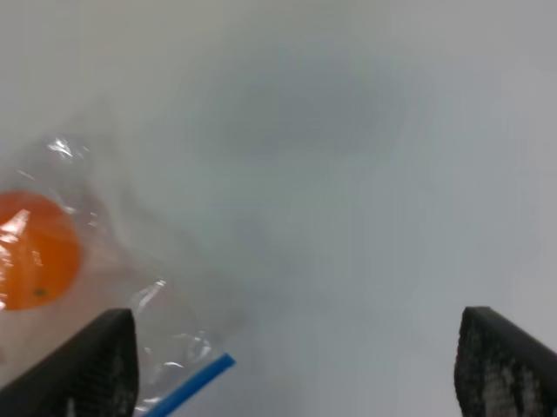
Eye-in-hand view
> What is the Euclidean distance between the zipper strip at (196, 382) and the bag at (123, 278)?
3.5 inches
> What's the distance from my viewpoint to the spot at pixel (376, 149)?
14.5 inches
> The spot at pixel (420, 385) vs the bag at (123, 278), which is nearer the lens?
the spot at pixel (420, 385)
